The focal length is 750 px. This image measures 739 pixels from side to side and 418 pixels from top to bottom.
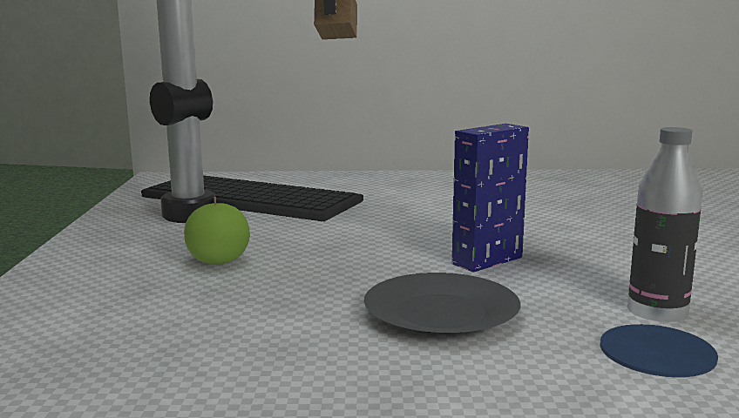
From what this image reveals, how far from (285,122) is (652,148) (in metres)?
0.714

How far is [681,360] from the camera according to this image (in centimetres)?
68.9

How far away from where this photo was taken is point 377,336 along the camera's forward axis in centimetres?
75.1

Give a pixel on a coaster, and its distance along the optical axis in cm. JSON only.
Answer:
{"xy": [659, 350], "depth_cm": 70.8}

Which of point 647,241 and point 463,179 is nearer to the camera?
point 647,241

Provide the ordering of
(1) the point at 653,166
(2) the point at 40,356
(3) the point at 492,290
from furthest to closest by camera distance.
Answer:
(3) the point at 492,290
(1) the point at 653,166
(2) the point at 40,356

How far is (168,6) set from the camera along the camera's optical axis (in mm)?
1066

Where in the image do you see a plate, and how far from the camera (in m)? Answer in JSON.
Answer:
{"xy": [442, 302], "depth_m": 0.823}

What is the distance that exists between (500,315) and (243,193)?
597mm

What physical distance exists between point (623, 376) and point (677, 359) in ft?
0.205

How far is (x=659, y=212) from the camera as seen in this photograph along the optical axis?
2.473 feet

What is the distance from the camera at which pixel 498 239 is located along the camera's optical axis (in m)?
0.939

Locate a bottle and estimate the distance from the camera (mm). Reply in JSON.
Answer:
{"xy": [666, 232], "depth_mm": 755}

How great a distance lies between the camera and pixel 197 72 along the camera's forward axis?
1.426 metres

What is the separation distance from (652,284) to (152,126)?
1011mm

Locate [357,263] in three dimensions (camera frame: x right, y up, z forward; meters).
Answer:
(-0.015, -0.069, 0.959)

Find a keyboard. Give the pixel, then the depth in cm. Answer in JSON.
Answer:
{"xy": [272, 198], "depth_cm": 121.0}

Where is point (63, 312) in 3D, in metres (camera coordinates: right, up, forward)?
(-0.331, -0.112, 0.815)

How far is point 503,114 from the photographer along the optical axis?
4.752ft

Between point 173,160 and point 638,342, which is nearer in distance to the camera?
point 638,342

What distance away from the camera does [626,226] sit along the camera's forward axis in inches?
43.44
